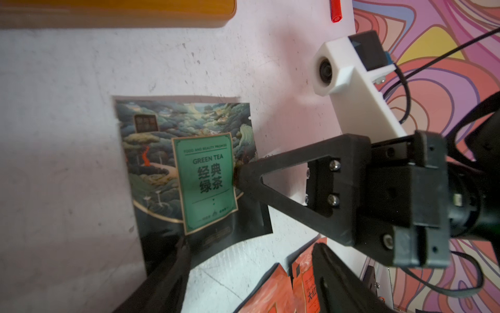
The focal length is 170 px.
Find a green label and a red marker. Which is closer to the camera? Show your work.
Green label: pixel (204, 154), depth ~ 10.4 cm
Red marker: pixel (337, 14), depth ~ 30.3 cm
Comparison: 10.4 < 30.3
Answer: green label
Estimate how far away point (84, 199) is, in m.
0.07
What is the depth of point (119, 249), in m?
0.08
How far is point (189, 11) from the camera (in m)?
0.10
